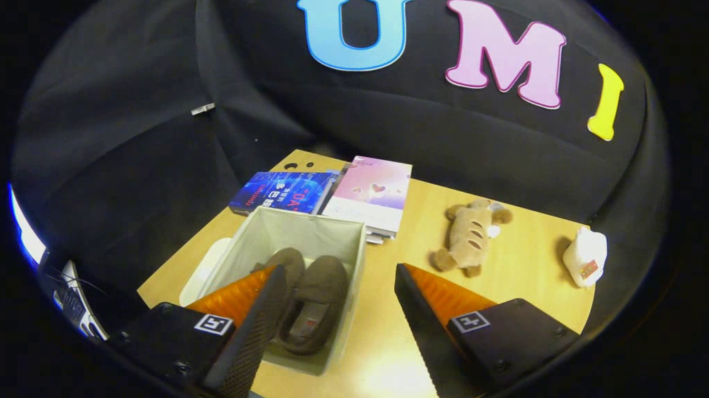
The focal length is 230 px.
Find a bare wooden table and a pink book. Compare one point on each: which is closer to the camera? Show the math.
Bare wooden table: at (517, 282), depth ≈ 34.8 cm
Pink book: at (372, 192), depth ≈ 50.0 cm
Compare the depths: 34.8 < 50.0
Closer to the camera: bare wooden table
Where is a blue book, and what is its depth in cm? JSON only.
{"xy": [282, 192], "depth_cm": 58.9}
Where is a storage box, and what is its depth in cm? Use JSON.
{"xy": [279, 242], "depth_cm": 43.8}
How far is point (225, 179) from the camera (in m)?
1.019
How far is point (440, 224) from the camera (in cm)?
52.5
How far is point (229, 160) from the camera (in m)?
1.024
